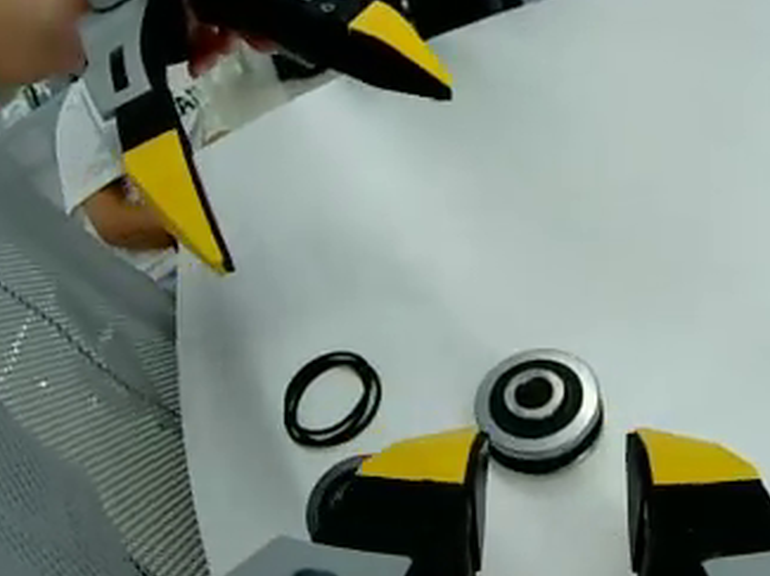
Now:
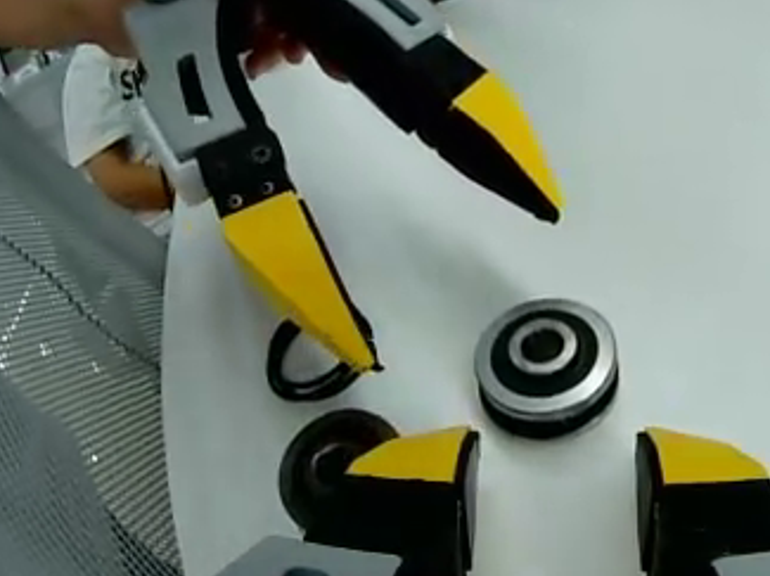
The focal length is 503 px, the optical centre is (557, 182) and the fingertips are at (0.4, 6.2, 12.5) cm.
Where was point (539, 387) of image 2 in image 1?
[532, 430]
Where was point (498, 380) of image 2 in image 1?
[496, 424]
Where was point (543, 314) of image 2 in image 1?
[534, 364]
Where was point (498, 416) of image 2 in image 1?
[497, 454]
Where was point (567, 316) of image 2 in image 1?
[555, 365]
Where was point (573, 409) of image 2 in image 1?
[563, 448]
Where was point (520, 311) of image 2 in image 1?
[513, 361]
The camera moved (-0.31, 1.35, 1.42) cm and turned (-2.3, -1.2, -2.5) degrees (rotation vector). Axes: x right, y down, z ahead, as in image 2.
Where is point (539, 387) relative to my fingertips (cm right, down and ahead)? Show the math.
Same point in image 1: (532, 430)
Lens distortion: too large to triangulate
Depth ≈ 13.1 cm
Right of the camera ≈ -0.5 cm
Down from the camera ≈ 5.7 cm
From the fingertips = (right, down, depth) - fingertips = (-0.5, 5.7, 13.1) - (0.4, 6.2, 12.5) = (-0.9, -0.5, 0.6) cm
Between the fingers? maybe
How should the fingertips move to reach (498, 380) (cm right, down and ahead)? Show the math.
Same point in image 1: (496, 424)
Lens distortion: too large to triangulate
Depth ≈ 13.4 cm
Right of the camera ≈ -1.7 cm
Down from the camera ≈ 5.6 cm
From the fingertips = (right, down, depth) - fingertips = (-1.7, 5.6, 13.4) - (0.4, 6.2, 12.5) = (-2.1, -0.6, 0.9) cm
Between the fingers? maybe
